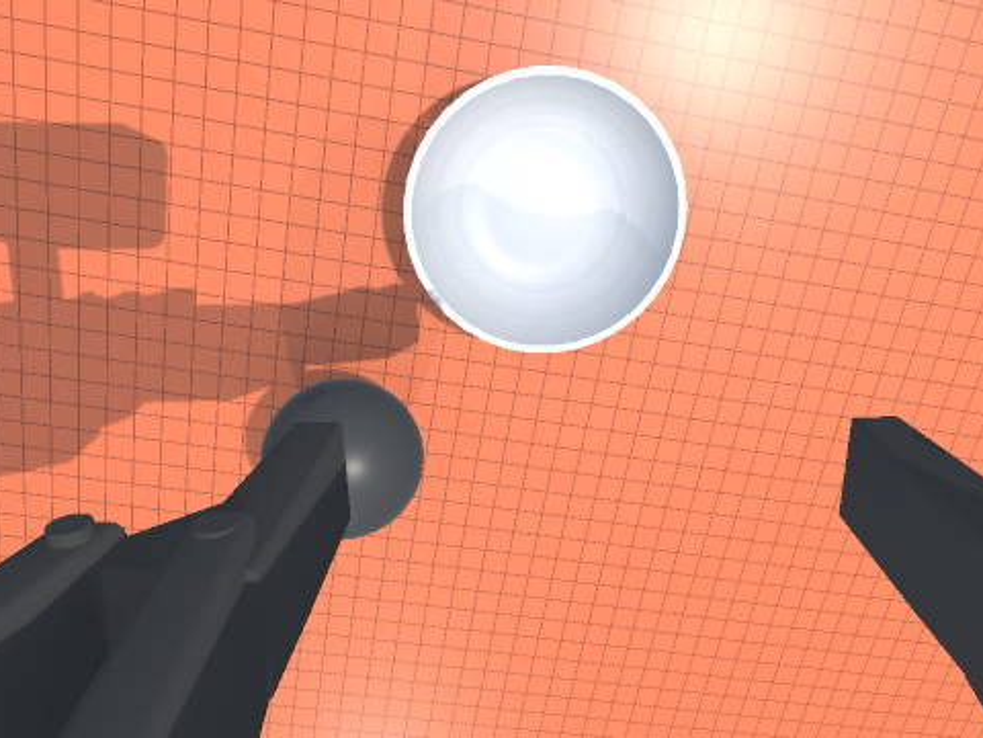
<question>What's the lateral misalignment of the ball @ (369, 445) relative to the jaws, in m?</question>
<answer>From here, 0.069 metres left.</answer>
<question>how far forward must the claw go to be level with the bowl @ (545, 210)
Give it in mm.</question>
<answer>Approx. 224 millimetres.</answer>
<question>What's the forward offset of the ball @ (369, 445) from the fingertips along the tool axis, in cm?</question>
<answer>Looks like 16.5 centimetres.</answer>
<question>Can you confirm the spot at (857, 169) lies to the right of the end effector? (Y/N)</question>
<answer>Y.</answer>
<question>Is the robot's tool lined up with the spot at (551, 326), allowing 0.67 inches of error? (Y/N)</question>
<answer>N.</answer>
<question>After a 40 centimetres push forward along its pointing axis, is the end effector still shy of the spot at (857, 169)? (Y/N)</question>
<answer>N.</answer>
